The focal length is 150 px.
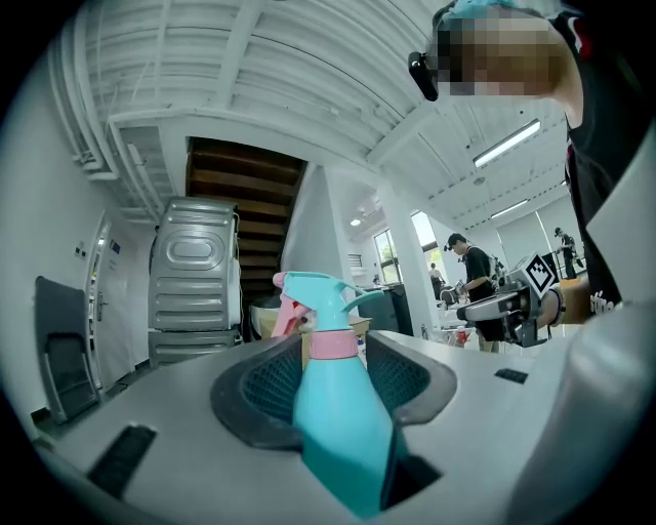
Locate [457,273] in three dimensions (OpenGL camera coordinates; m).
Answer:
(3.965, -0.398, -3.988)

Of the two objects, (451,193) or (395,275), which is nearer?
(451,193)

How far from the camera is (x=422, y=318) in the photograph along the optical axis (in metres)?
1.453

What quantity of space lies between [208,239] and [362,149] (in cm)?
195.4

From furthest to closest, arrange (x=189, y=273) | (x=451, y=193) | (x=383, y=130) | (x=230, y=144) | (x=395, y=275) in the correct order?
(x=395, y=275) > (x=451, y=193) > (x=383, y=130) > (x=230, y=144) > (x=189, y=273)

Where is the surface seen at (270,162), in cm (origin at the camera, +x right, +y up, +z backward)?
(-65.4, 107.8, -147.1)

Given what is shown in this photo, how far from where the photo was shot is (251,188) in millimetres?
1535

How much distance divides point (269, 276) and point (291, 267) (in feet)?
1.603

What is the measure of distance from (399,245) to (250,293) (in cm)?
241.4

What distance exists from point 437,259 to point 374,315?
4.181 metres

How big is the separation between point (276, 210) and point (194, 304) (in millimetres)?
1486

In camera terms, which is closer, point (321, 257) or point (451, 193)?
point (321, 257)

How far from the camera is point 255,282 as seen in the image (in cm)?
251.4

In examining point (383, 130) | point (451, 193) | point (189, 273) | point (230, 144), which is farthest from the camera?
point (451, 193)

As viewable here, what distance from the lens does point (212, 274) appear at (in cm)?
79.1

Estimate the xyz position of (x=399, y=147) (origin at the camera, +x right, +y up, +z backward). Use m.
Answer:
(0.815, 1.333, -1.485)

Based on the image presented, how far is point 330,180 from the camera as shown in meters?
1.545

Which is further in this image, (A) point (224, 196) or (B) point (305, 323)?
(A) point (224, 196)

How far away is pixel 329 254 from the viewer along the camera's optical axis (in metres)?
1.417

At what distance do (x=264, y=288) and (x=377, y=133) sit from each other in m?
2.856

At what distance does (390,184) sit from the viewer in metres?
1.851

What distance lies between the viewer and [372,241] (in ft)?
13.479

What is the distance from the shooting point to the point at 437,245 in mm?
4292
